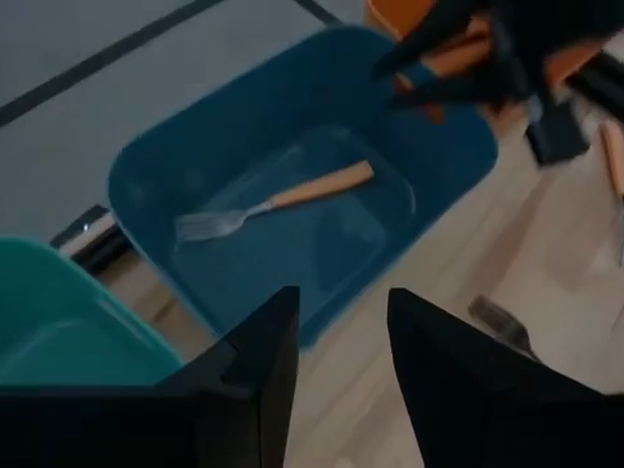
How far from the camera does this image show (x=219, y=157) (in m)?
0.37

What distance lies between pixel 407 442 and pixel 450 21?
31.2 centimetres

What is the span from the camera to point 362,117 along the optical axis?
0.43 metres

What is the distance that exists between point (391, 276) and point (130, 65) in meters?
1.48

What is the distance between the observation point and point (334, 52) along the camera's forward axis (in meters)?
0.38

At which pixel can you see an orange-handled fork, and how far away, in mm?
(271, 206), 404 mm

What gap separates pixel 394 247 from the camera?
0.40 m

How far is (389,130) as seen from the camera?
42.1 centimetres

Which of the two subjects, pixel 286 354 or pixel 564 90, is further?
pixel 564 90

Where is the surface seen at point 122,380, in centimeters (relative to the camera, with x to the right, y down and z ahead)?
(-14.8, 11.4, 32.6)

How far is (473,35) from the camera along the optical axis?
282mm

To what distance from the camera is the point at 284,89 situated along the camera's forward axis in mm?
371

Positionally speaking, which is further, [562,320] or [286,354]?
[562,320]

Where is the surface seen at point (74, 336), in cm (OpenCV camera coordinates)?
(-18.9, 8.1, 33.3)

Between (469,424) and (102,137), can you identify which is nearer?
(469,424)

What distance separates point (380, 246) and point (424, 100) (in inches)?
6.42

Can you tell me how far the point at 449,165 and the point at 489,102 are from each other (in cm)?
10.8

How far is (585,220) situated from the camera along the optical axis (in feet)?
1.52
